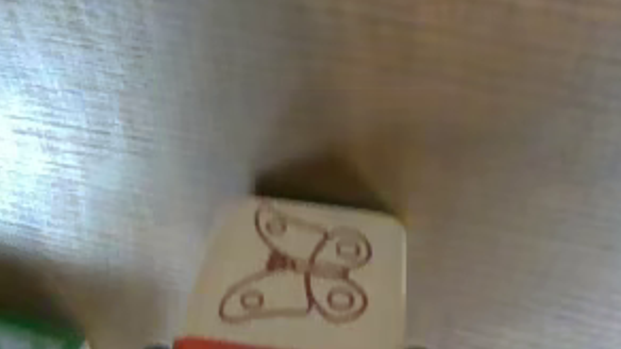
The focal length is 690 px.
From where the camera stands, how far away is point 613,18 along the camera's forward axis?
0.282ft

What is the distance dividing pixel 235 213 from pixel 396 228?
2.5 centimetres

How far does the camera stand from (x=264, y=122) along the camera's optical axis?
0.108 metres

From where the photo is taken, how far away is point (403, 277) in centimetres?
10.1

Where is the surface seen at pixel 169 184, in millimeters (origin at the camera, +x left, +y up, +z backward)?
(25, -2, -121)

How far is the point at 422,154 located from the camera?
104mm

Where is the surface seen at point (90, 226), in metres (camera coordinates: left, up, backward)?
(0.042, -0.010, -0.132)

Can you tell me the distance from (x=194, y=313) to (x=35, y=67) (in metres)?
0.053

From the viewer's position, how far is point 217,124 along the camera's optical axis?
0.363ft

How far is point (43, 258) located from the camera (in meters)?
0.141

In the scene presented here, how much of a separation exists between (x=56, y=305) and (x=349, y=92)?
8.7 cm

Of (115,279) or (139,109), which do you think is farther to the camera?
(115,279)

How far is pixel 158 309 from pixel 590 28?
0.096 metres

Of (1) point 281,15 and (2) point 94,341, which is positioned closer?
(1) point 281,15

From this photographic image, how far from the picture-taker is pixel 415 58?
96 millimetres

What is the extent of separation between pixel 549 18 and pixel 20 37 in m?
0.082

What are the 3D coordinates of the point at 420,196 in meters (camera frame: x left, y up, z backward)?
(-0.017, -0.003, -0.108)

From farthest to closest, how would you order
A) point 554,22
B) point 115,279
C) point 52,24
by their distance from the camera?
point 115,279
point 52,24
point 554,22

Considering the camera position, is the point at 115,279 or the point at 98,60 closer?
the point at 98,60

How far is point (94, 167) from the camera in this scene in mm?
123

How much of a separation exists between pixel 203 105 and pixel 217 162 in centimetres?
1.1

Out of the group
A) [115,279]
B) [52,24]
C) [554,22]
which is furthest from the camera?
[115,279]

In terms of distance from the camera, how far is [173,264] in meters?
0.132
